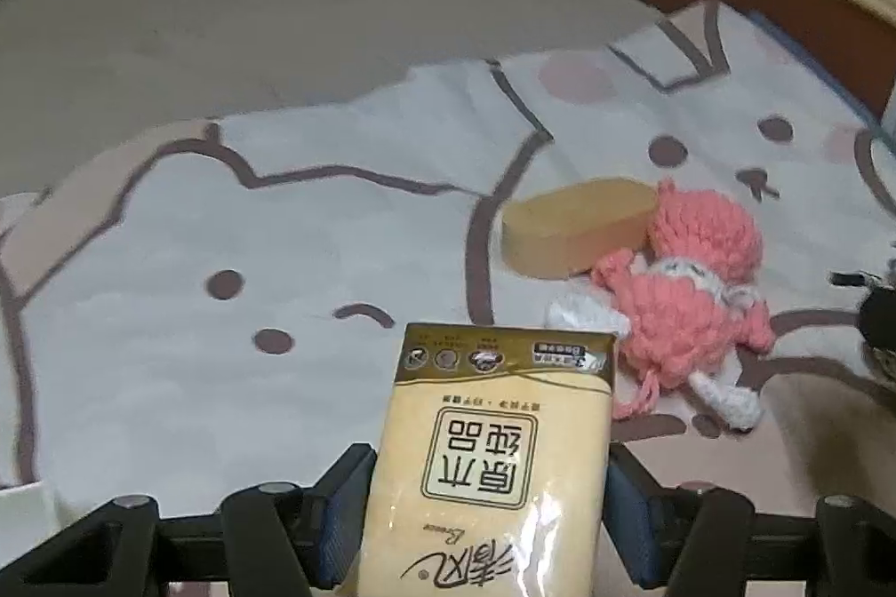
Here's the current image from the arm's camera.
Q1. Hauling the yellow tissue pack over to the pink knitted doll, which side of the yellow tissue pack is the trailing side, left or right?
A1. Left

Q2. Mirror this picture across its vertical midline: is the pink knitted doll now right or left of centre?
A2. Left

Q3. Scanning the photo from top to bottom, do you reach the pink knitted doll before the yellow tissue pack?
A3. Yes

